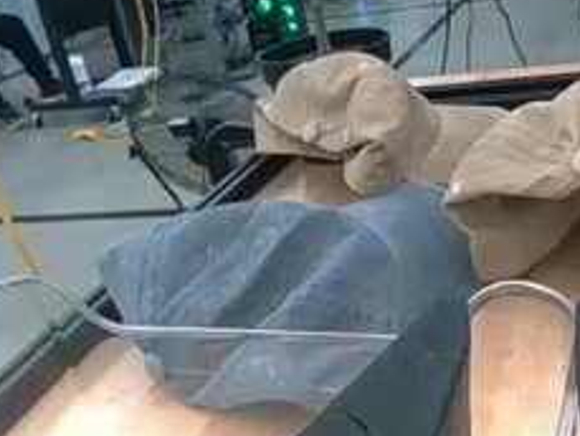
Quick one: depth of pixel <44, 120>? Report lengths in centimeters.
510.6

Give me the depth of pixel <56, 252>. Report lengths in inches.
126.3

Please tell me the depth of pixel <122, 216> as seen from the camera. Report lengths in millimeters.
3385

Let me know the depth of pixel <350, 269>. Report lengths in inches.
17.4

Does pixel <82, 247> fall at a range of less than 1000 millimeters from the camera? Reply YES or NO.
NO

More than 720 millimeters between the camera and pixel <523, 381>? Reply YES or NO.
NO

